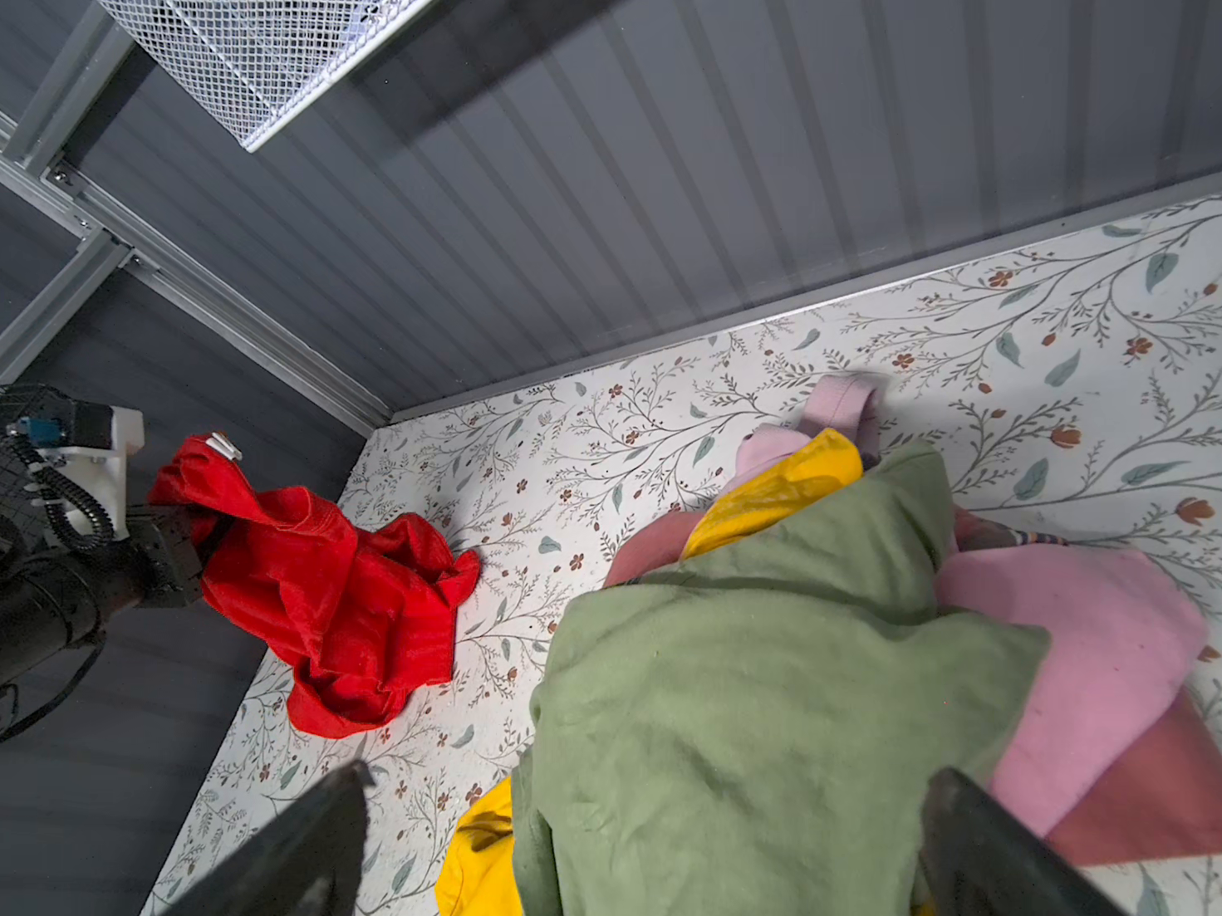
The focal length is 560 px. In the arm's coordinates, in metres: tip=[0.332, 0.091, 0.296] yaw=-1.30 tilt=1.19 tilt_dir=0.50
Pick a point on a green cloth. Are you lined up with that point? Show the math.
Green cloth: pixel (755, 701)
Spot straight below the gripper: (851, 874)
Error right in the image ≈ -0.025 m
Error up in the image ≈ 0.059 m
Image right, in the arm's axes = (cos(yaw), sin(yaw)) = (cos(-1.30), sin(-1.30)) = (0.267, -0.964)
Image up, in the arm's axes = (-sin(yaw), cos(yaw)) = (0.964, 0.267)
Move = error right × image right + error up × image up = -0.025 × (0.267, -0.964) + 0.059 × (0.964, 0.267) = (0.050, 0.040) m
New position = tip + move = (0.332, 0.091) + (0.050, 0.040) = (0.382, 0.131) m
Distance to move = √(0.050² + 0.040²) = 0.064 m
Lined up (within 0.02 m)? 0.064 ≥ 0.02, so no
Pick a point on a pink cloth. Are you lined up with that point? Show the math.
Pink cloth: pixel (1126, 628)
Spot straight below the gripper: (851, 874)
Error right in the image ≈ 0.129 m
Error up in the image ≈ 0.090 m
Image right, in the arm's axes = (cos(yaw), sin(yaw)) = (cos(-1.30), sin(-1.30)) = (0.267, -0.964)
Image up, in the arm's axes = (-sin(yaw), cos(yaw)) = (0.964, 0.267)
Move = error right × image right + error up × image up = 0.129 × (0.267, -0.964) + 0.090 × (0.964, 0.267) = (0.121, -0.100) m
New position = tip + move = (0.332, 0.091) + (0.121, -0.100) = (0.453, -0.009) m
Distance to move = √(0.121² + (-0.100)²) = 0.157 m
Lined up (within 0.02 m)? 0.157 ≥ 0.02, so no
